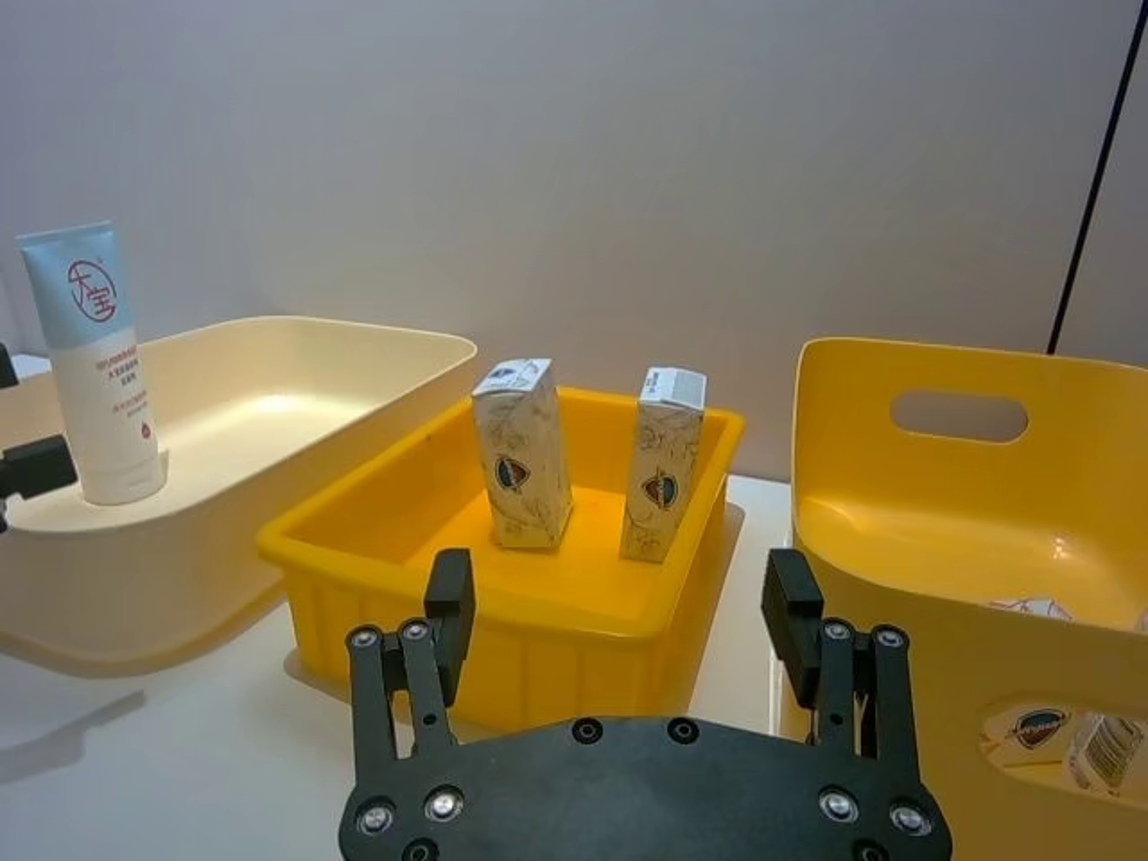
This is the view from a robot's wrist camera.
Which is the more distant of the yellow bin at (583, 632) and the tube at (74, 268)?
tube

